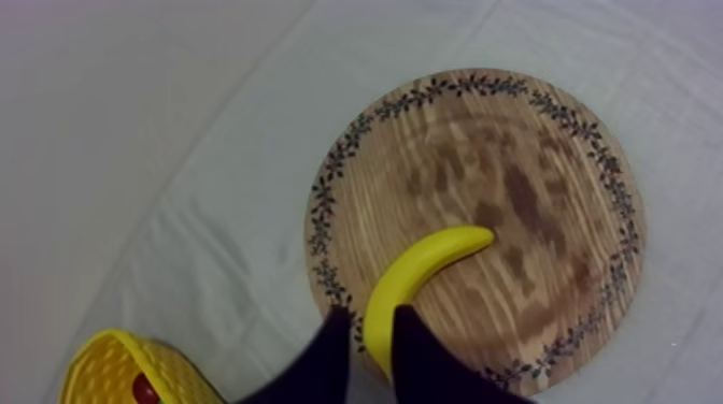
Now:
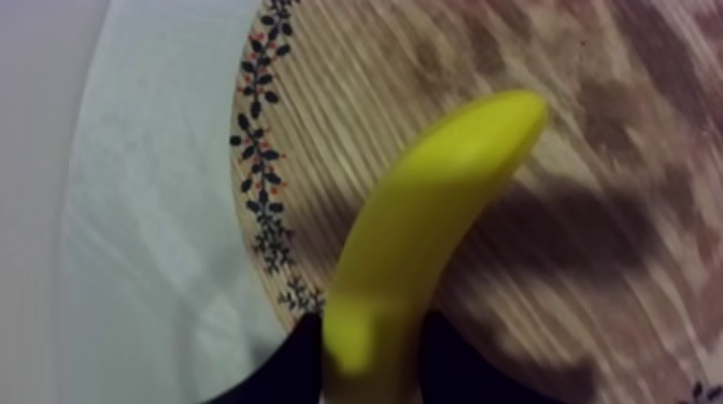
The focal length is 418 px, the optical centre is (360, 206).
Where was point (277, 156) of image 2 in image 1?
[334, 201]
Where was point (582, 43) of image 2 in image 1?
[484, 186]
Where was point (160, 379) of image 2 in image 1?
[204, 313]
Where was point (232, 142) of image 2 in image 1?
[313, 188]
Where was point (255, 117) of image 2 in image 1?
[328, 180]
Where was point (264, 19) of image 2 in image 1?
[346, 136]
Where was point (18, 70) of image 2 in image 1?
[190, 97]
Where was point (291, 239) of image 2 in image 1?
[328, 242]
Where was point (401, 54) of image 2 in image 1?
[405, 173]
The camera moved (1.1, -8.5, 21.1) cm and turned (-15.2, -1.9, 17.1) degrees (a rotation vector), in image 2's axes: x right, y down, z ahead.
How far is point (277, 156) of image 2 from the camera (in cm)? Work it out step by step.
In image 1: (334, 201)
Lens distortion: small
Without the rotation = (334, 201) rotated by (15.2, 1.9, -17.1) degrees = (330, 95)
Parallax in y = 95 - 156 = -61 px
Pixels from centre = 95 - 206 = -111 px
Depth = (focal length × move down - pixels from centre × move ahead) / parallax = (418 × (-8.5) - (-111) × 21.1) / (-61) = (-3553 - (-2342.1)) / (-61) = -1210.9 / (-61) = 19.9 cm
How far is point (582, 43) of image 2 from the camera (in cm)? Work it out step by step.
In image 1: (484, 186)
Lens distortion: too large to triangulate
Depth by eye ≈ 14.9 cm
